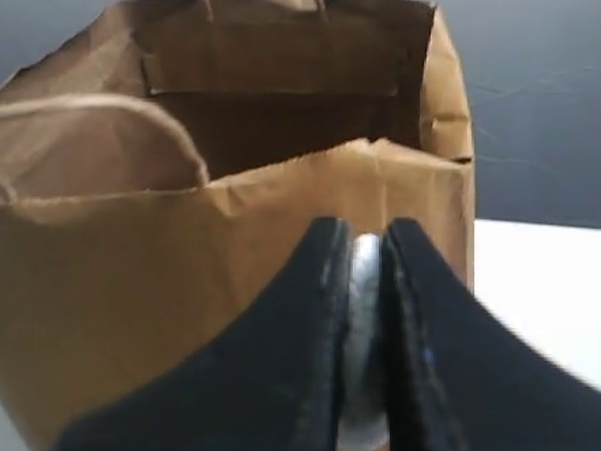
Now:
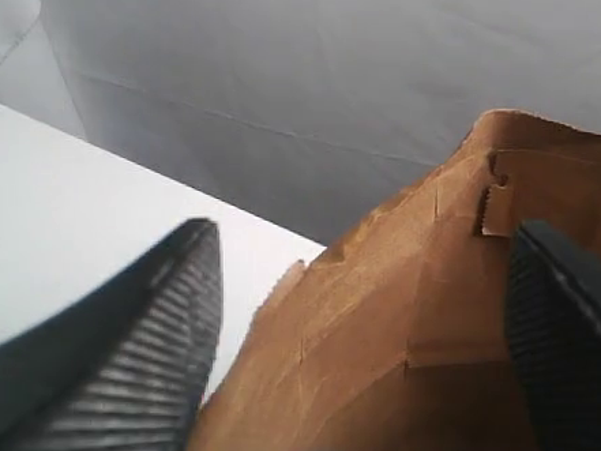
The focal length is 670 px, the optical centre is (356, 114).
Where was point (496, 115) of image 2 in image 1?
[121, 3]
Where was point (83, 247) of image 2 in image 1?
out of view
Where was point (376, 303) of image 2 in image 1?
[75, 149]
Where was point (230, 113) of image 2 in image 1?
hidden
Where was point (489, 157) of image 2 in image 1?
[132, 35]
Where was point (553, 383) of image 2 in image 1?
on the gripper
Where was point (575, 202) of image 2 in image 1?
[195, 50]
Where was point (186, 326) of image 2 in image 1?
on the gripper
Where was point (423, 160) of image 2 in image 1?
hidden
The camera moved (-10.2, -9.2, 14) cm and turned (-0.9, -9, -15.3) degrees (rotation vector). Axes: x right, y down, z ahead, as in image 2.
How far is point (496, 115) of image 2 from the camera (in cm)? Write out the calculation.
Match in image 1: (121, 3)
Lens distortion: small
Corrected for the turn = (121, 3) rotated by (0.9, 9, 15.3) degrees = (269, -46)
Shift in x = 269 - 496 = -227 px
Pixels from centre = 269 - 356 = -87 px
Depth = (focal length · move right - pixels from centre · move ahead) / shift = (670 · (-10.2) - (-87) · 14) / (-227) = (-6834 - (-1218)) / (-227) = -5616 / (-227) = 24.7 cm
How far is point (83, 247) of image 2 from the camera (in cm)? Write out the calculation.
Match in image 1: out of view, so can't triangulate
Estimated depth ≈ 52.0 cm
